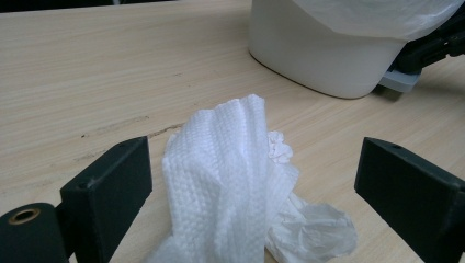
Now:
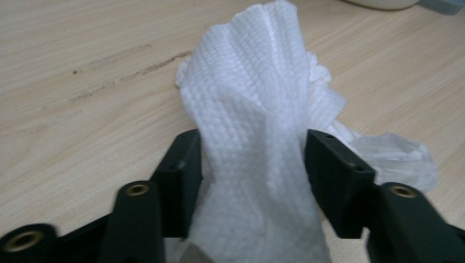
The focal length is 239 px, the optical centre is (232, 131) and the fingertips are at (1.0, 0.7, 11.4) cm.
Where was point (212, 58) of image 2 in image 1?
[191, 137]
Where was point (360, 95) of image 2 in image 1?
[317, 169]
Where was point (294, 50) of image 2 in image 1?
[258, 136]
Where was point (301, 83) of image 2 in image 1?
[261, 163]
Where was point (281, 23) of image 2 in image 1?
[250, 113]
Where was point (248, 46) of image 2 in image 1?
[220, 131]
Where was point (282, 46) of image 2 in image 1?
[250, 131]
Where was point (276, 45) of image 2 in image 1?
[247, 130]
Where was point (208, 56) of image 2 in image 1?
[189, 135]
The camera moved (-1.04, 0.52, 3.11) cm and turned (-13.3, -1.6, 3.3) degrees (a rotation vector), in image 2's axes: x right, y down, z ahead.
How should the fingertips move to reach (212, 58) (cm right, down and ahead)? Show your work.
In image 1: (191, 137)
Lens distortion: small
Corrected for the turn = (191, 137) rotated by (13.3, 1.6, -3.3) degrees = (196, 83)
Disparity in y = 83 − 58 = 25 px
Pixels from centre = 83 − 131 = -48 px
Depth = (focal length × move down − pixels from centre × move ahead) ÷ disparity = (239 × 0.52 − (-48) × 3.11) ÷ 25 = (124.28 − (-149.28)) ÷ 25 = 273.56 ÷ 25 = 10.9 cm
Right of the camera = (x − centre x) × depth ÷ focal length = (212 − 232) × 10.9 ÷ 239 = -0.9 cm
Down from the camera = (y − centre y) × depth ÷ focal length = (58 − 131) × 10.9 ÷ 239 = -3.3 cm
From the fingertips = (right, down, depth) − fingertips = (-0.9, -3.3, 10.9) − (1.0, 0.7, 11.4) = (-1.9, -4.0, -0.5) cm
Between the fingers? no
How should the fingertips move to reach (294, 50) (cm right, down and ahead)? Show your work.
In image 1: (258, 136)
Lens distortion: small
Corrected for the turn = (258, 136) rotated by (13.3, 1.6, -3.3) degrees = (264, 78)
Disparity in x = 264 − 294 = -30 px
Pixels from centre = 264 − 232 = 32 px
Depth = (focal length × move right − pixels from centre × move ahead) ÷ disparity = (239 × (-1.04) − 32 × 3.11) ÷ (-30) = (-248.56 − 99.52) ÷ (-30) = -348.08 ÷ (-30) = 11.6 cm
Right of the camera = (x − centre x) × depth ÷ focal length = (294 − 232) × 11.6 ÷ 239 = 3.0 cm
Down from the camera = (y − centre y) × depth ÷ focal length = (50 − 131) × 11.6 ÷ 239 = -3.9 cm
From the fingertips = (right, down, depth) − fingertips = (3.0, -3.9, 11.6) − (1.0, 0.7, 11.4) = (2.0, -4.6, 0.2) cm
Between the fingers? no
